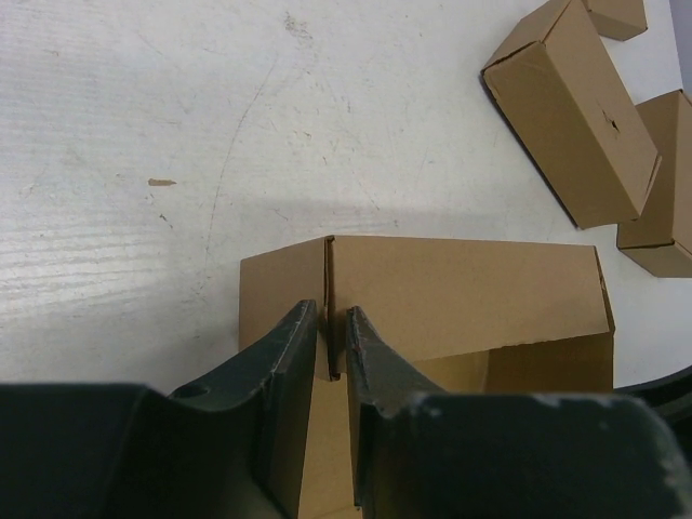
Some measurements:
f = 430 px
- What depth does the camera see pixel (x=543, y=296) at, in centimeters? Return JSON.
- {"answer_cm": 20.2}
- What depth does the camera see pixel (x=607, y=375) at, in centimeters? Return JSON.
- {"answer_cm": 23.3}
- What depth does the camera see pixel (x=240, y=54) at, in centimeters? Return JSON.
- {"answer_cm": 23.4}
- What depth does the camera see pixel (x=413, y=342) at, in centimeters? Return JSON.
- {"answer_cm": 15.5}
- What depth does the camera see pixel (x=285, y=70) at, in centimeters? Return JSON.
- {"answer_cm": 24.8}
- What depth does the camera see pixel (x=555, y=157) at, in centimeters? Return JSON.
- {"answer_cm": 35.7}
